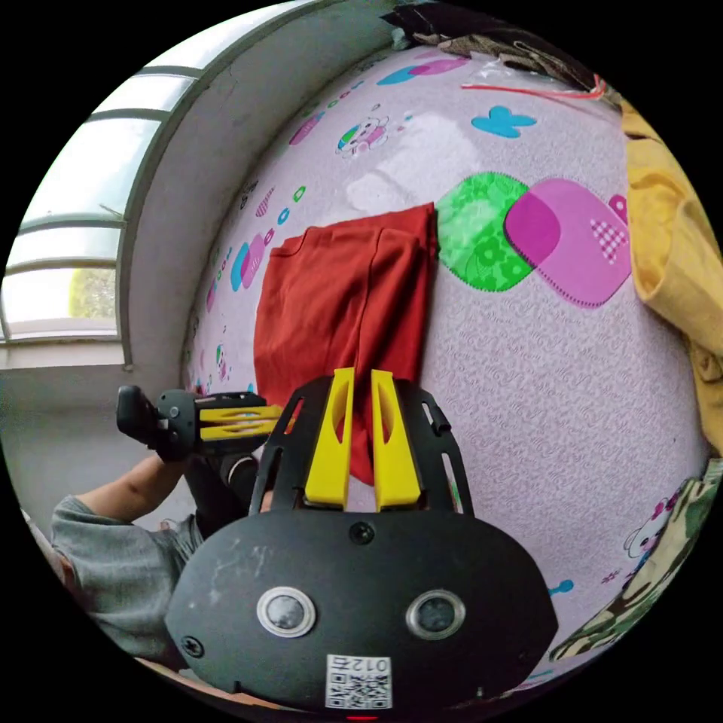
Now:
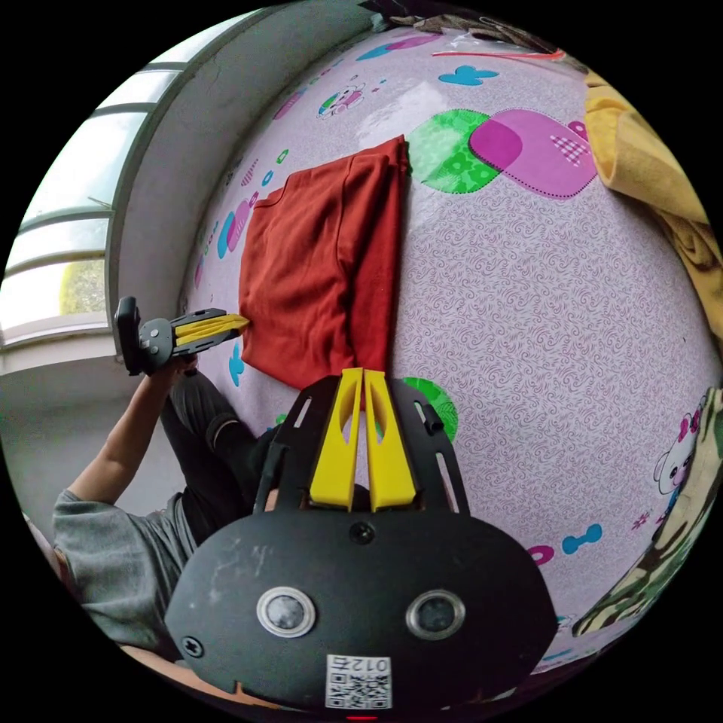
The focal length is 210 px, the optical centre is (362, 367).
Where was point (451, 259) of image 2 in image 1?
[471, 365]
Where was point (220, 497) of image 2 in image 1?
hidden
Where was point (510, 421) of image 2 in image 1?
[503, 507]
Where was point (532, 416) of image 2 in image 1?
[522, 505]
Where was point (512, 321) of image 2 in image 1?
[518, 431]
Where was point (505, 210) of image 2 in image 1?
[532, 318]
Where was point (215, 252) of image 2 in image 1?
[228, 282]
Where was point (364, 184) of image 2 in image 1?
[392, 268]
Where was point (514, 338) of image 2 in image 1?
[517, 445]
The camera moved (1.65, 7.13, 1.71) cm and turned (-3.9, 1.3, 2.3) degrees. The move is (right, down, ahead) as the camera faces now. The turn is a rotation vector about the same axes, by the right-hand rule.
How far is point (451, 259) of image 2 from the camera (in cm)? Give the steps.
Same point in image 1: (471, 365)
Lens distortion: too large to triangulate
Depth: about 15.0 cm
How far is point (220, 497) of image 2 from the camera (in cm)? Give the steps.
Same point in image 1: hidden, so can't triangulate
Depth: about 29.5 cm
